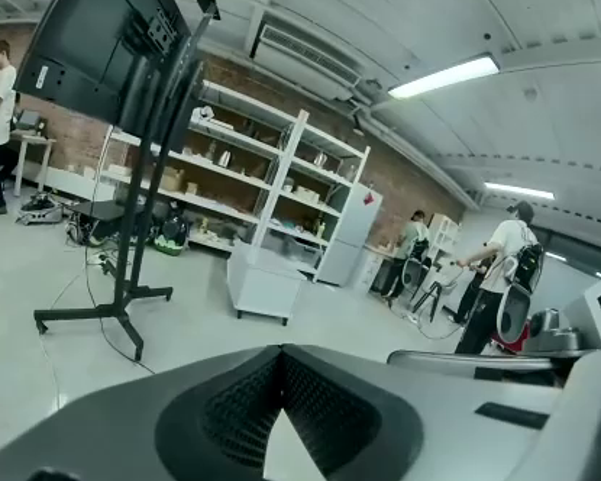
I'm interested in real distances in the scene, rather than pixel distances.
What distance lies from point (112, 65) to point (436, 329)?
4.47 m

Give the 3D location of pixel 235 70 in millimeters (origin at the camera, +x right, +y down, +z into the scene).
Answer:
(-852, -2378, 2512)

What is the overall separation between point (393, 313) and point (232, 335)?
2.67m

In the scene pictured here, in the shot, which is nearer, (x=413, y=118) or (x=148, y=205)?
(x=148, y=205)

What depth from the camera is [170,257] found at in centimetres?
199.4

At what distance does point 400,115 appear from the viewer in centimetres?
317.4

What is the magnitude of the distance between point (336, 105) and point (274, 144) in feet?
3.76

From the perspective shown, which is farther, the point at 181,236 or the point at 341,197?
the point at 341,197

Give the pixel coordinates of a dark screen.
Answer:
(103,31)

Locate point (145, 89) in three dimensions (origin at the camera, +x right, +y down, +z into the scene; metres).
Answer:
(-0.645, -0.658, 0.692)

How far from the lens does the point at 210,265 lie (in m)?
2.23

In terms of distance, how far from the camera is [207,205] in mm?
2290

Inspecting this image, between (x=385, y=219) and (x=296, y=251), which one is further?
(x=385, y=219)

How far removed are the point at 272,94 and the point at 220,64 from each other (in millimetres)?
851

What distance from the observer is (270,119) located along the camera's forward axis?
8.712 ft

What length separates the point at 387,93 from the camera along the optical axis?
2.71 m

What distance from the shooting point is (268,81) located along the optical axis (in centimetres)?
272.2

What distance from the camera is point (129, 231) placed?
2.744 feet
